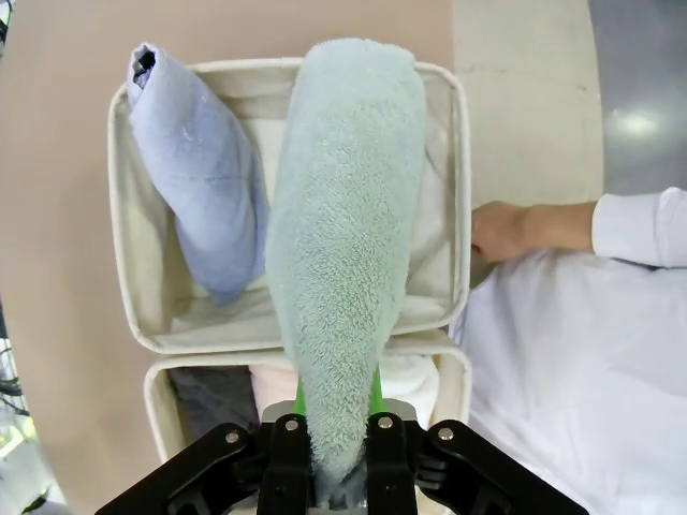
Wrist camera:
Give the depth of the green towel at x=344, y=236 relative to the camera. Answer in meters.

0.126 m

is the lavender towel at x=199, y=205 more distant from the lens than pixel x=15, y=282

no

Depth reading at pixel x=167, y=303 in meters?

0.337 m

nearer the camera? pixel x=500, y=355 or pixel x=643, y=361

pixel x=643, y=361

From where this photo was taken, how far away is pixel x=602, y=294 in meters?

0.330 m

Distance from camera: which is greater, pixel x=538, y=153 or pixel x=242, y=350?

pixel x=538, y=153

